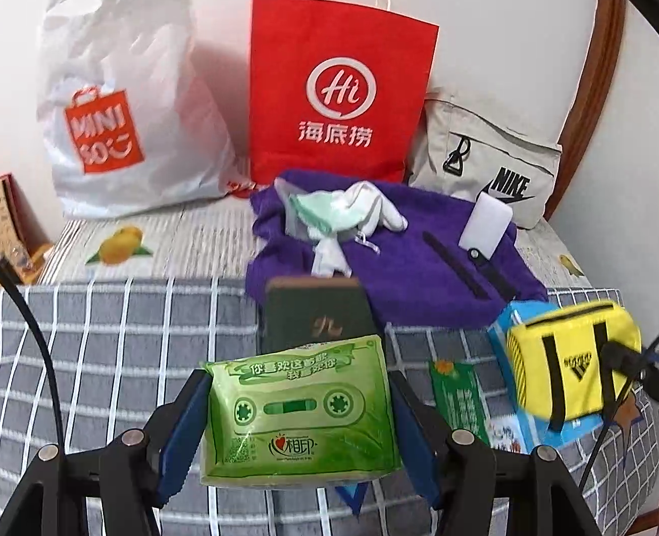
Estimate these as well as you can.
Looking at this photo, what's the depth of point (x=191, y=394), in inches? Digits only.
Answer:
3.5
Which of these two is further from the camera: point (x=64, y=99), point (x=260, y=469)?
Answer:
point (x=64, y=99)
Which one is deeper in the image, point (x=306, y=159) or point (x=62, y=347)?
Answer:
point (x=306, y=159)
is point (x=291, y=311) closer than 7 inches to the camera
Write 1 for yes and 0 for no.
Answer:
0
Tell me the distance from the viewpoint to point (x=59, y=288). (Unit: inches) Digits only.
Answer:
8.7
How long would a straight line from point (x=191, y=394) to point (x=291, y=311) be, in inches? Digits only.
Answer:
5.1
